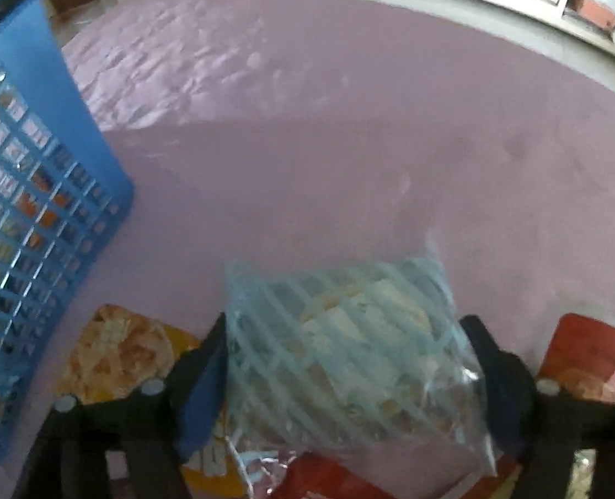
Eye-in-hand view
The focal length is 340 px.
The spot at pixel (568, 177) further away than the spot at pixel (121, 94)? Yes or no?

no

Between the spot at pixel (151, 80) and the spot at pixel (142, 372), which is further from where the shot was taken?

The spot at pixel (151, 80) sits farther back.

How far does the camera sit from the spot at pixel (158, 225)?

159 millimeters.

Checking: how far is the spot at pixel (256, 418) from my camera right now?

The camera is 85 millimeters from the spot at pixel (256, 418).

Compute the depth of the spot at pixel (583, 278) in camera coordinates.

Its depth is about 115 millimeters.

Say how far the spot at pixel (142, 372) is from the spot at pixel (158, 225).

The distance is about 73 millimeters.

